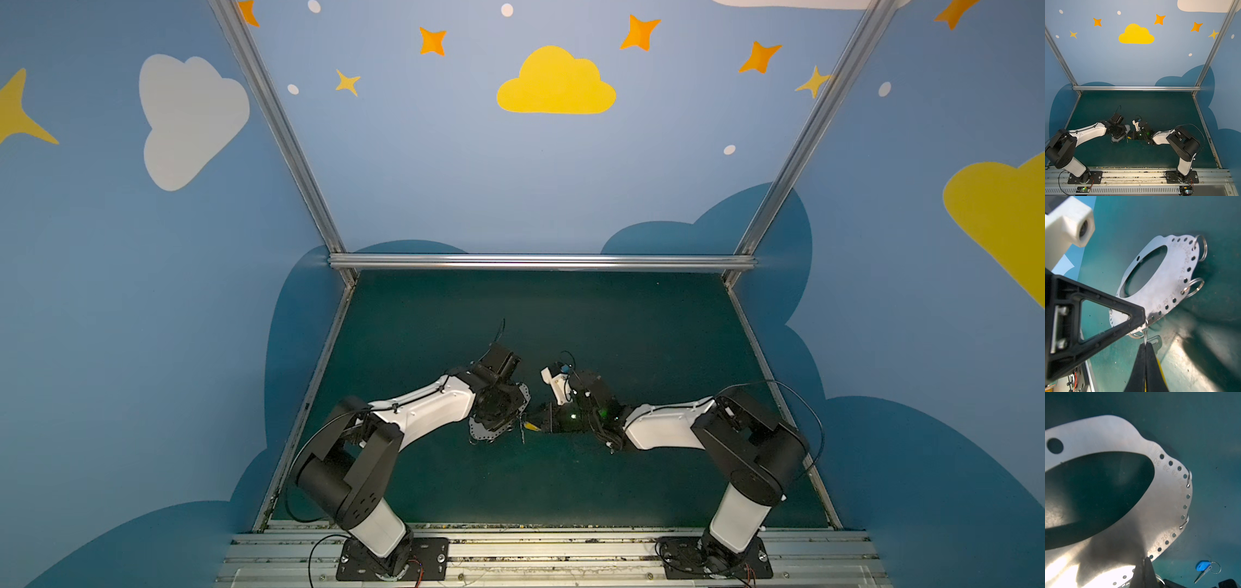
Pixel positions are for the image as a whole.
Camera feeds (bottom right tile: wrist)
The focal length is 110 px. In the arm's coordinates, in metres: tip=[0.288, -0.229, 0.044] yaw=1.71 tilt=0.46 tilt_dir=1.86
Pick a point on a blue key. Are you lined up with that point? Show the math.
Blue key: at (1204, 567)
Where the gripper would land: (1133, 549)
Error right in the image ≈ 0.166 m
Error up in the image ≈ -0.130 m
Image right, in the arm's axes = (cos(yaw), sin(yaw)) = (cos(1.71), sin(1.71)) = (-0.139, 0.990)
Image up, in the arm's axes = (-sin(yaw), cos(yaw)) = (-0.990, -0.139)
Move = error right * image right + error up * image up = 0.166 * (-0.139, 0.990) + (-0.130) * (-0.990, -0.139) = (0.106, 0.182) m
Target = tip + move = (0.288, -0.229) + (0.106, 0.182) = (0.394, -0.047) m
Length of the move = sqrt(0.106^2 + 0.182^2) = 0.211 m
Lined up (within 0.02 m)? 0.211 >= 0.02, so no
